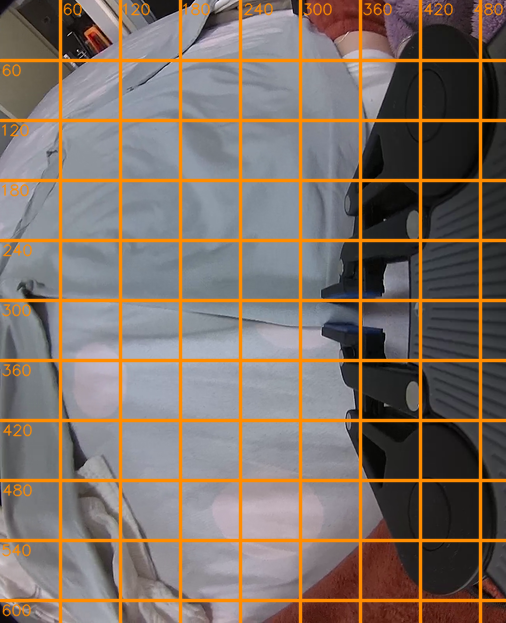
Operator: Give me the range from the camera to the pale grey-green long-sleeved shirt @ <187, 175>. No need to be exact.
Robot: 25cm
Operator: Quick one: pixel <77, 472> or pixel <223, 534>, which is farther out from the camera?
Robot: Pixel <77, 472>
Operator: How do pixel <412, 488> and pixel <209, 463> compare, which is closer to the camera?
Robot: Pixel <412, 488>
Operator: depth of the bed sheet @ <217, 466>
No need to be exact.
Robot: 17cm
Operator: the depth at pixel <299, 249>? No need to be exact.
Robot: 19cm
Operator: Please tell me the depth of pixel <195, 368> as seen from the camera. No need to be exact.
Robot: 20cm
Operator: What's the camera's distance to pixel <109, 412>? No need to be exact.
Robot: 21cm
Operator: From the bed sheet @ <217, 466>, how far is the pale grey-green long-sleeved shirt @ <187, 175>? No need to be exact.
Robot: 25cm
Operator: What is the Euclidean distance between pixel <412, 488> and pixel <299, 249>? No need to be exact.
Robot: 16cm
